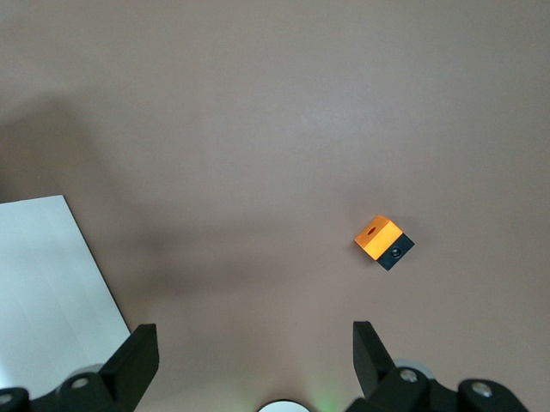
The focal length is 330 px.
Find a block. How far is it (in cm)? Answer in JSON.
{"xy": [381, 239], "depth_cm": 59.5}
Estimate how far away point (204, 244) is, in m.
0.677
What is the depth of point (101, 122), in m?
0.644
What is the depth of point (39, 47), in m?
0.626
